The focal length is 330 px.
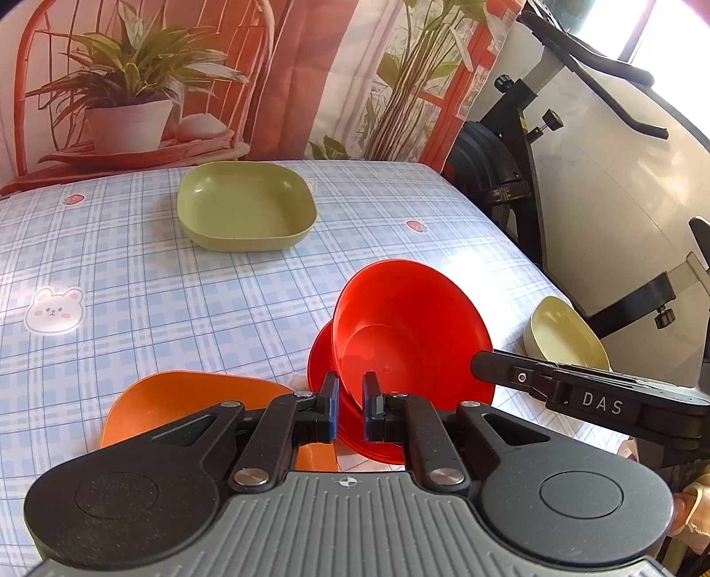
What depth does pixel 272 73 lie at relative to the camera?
0.427m

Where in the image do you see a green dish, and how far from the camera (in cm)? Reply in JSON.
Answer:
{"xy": [244, 206], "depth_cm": 34.6}

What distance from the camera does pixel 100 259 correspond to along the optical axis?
24.8 centimetres

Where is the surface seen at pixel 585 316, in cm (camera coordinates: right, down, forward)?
(55.8, 3.9, 63.6)

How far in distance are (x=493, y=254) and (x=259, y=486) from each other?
1.553 feet

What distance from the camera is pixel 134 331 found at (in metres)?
0.221

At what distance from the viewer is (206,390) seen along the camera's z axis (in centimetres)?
18.9

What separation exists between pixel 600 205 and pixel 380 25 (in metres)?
0.795

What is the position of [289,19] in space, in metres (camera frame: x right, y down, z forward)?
(-0.086, -0.413, 0.354)

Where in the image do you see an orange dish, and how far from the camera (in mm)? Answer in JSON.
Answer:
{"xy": [177, 404], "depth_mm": 185}

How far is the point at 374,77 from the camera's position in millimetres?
508

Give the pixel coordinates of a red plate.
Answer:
[321, 355]

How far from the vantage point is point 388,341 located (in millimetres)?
211

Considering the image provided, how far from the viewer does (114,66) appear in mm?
278

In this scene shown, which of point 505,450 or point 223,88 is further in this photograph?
point 223,88

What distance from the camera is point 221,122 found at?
45.7cm

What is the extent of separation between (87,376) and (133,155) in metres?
0.380

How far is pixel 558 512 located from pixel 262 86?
57.7 centimetres

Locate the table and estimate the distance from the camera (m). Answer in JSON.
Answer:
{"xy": [132, 275], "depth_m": 0.250}

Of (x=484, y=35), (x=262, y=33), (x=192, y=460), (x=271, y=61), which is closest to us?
(x=192, y=460)

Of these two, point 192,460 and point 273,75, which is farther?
point 273,75
